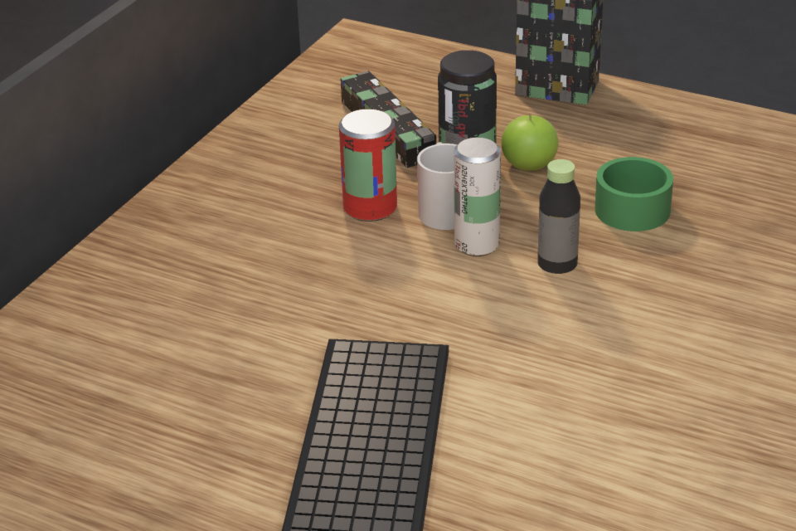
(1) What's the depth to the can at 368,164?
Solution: Close to 1.90 m.
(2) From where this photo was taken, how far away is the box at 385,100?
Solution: It's 2.11 m away.
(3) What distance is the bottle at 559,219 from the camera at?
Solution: I'd say 1.81 m.
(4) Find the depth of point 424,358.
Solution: 1.70 m, roughly.
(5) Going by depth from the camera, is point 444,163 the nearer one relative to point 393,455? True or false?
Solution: false
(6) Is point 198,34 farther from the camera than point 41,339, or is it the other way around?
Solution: I think point 198,34.
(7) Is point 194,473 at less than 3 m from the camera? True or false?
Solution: true
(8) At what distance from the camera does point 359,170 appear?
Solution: Depth: 1.91 m.
